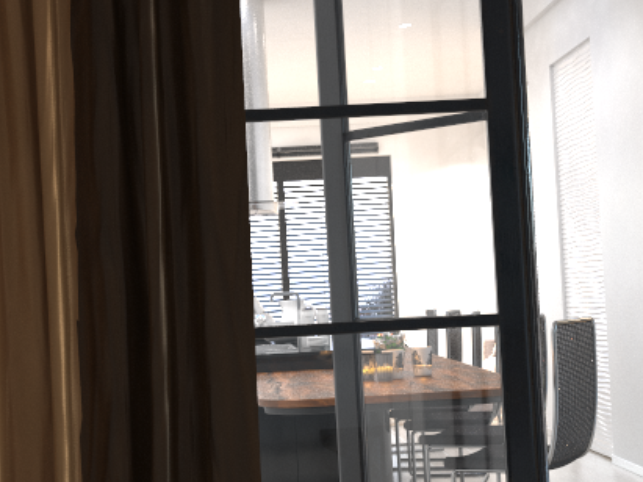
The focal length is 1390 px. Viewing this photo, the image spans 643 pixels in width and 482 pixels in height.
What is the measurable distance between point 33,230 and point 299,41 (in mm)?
806

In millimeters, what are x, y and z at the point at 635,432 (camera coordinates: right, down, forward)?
(1863, 1137, 8232)

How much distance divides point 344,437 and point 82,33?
1113 millimetres

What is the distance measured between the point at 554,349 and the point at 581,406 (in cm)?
38

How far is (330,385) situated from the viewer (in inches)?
129

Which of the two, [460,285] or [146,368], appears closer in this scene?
[146,368]

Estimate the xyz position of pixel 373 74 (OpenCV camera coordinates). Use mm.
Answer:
(122, -396, 3312)

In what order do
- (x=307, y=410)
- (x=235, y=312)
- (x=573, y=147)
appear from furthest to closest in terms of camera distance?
(x=573, y=147), (x=307, y=410), (x=235, y=312)

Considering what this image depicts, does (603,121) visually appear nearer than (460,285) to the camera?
No

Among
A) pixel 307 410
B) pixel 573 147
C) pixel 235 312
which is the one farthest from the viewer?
pixel 573 147

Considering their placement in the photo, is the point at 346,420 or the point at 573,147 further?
the point at 573,147

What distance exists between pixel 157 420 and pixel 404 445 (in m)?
0.69

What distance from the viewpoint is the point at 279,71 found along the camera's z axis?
10.8 feet

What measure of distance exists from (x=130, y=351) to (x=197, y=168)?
41cm

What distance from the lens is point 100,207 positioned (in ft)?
9.64

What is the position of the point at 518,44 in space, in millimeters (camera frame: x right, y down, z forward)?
(467, -465, 3314)

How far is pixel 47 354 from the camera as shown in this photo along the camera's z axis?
294cm

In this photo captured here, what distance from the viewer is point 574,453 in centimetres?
586

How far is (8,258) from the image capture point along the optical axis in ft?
9.67

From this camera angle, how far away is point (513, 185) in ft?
10.9

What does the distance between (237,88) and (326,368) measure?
0.75m

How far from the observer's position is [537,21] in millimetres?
10246

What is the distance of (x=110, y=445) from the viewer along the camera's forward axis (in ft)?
9.55
